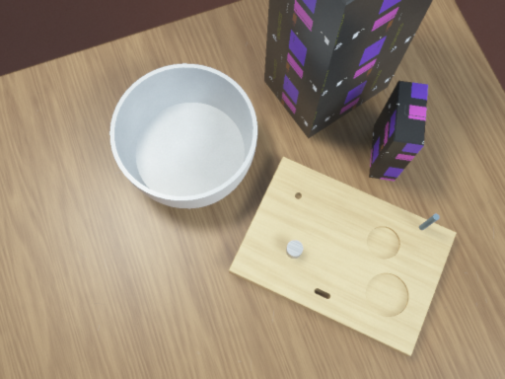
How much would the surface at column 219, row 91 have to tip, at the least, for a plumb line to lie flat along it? 7 degrees.
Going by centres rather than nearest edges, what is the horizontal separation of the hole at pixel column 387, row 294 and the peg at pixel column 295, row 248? 0.071 m.
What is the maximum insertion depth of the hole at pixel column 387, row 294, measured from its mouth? 0.003 m.
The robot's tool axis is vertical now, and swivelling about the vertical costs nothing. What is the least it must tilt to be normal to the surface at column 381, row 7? 90 degrees.
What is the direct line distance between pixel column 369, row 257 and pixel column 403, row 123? 0.099 m.
